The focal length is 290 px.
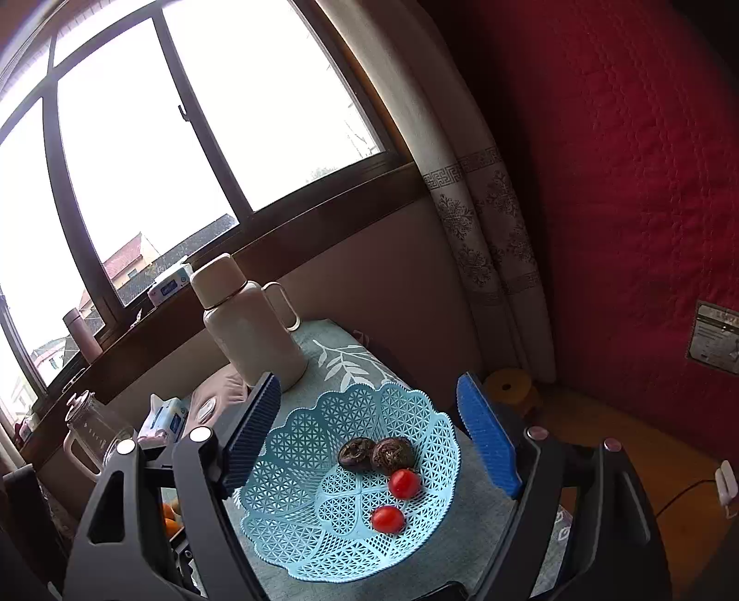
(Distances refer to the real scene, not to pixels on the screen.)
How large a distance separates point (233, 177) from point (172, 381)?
1.935 ft

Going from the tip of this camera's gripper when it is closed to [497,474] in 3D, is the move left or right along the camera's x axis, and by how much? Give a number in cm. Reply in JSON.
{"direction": "right", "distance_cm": 3.9}

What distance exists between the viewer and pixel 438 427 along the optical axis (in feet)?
0.755

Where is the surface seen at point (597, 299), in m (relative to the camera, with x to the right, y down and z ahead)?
(0.703, -0.011, 0.652)

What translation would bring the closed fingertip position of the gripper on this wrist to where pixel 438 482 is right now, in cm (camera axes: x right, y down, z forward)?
(5.9, 11.3, 7.0)

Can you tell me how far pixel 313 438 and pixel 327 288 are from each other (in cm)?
50.4

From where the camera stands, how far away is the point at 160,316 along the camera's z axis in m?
0.578

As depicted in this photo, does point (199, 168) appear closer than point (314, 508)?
No

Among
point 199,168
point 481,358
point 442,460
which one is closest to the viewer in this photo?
point 442,460

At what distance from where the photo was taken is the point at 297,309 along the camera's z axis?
738 millimetres

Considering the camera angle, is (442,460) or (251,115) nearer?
(442,460)

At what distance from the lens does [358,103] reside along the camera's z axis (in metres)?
0.788

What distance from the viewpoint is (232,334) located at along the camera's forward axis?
16.50 inches

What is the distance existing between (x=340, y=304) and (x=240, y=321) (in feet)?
1.277

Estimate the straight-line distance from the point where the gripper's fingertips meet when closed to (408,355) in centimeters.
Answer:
80.3

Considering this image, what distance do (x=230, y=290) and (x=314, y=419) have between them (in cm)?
24.3

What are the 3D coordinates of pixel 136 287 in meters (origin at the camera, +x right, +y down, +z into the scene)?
(-0.702, -0.049, 0.657)

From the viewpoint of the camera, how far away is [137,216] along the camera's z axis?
0.618 metres

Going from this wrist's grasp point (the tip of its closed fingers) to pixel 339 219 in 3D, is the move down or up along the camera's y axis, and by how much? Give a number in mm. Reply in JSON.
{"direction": "up", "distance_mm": 262}

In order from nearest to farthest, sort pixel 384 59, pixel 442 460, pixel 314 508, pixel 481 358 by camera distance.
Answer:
1. pixel 442 460
2. pixel 314 508
3. pixel 384 59
4. pixel 481 358

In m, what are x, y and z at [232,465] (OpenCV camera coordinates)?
(-0.038, 0.046, 0.065)

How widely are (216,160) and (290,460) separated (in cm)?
78.0

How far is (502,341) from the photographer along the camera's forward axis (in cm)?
91.4

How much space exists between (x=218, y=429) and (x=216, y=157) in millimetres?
833

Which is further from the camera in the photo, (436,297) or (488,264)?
(436,297)

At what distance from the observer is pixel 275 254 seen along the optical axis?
685 millimetres

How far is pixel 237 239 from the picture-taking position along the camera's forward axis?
738mm
